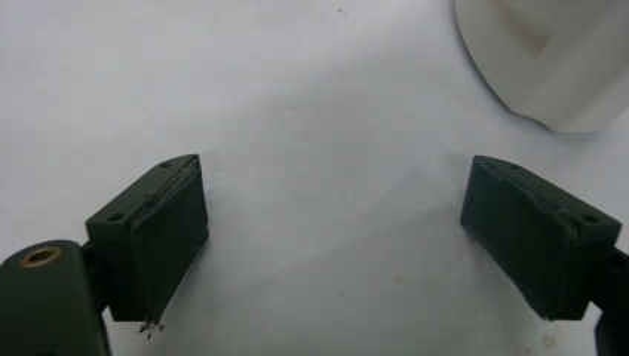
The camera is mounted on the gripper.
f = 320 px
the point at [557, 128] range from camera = 4.5in
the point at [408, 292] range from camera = 3.8in
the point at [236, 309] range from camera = 3.7in
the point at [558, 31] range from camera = 3.7in
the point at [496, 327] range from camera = 3.6in
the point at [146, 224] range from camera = 2.6in
